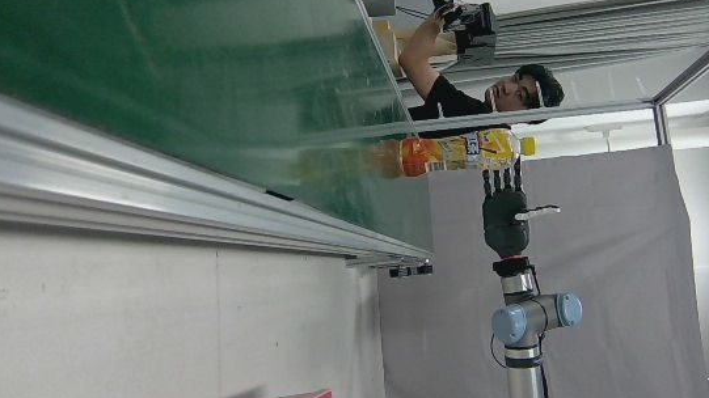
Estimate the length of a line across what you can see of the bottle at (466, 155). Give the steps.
Actual span ≈ 6.3 cm
Edges: (465, 134), (468, 168)
Apparent span = √((468 − 465)² + (168 − 134)²) = 34 px
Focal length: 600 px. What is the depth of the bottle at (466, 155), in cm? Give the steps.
Depth = focal length × actual span / apparent span = 600 × 6.3 / 34 = 111.2 cm
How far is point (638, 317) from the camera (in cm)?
175.1
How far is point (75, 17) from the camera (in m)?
0.161
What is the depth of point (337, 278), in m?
1.307
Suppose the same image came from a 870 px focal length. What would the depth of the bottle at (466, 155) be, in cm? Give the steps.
Depth = focal length × actual span / apparent span = 870 × 6.3 / 34 = 161.2 cm
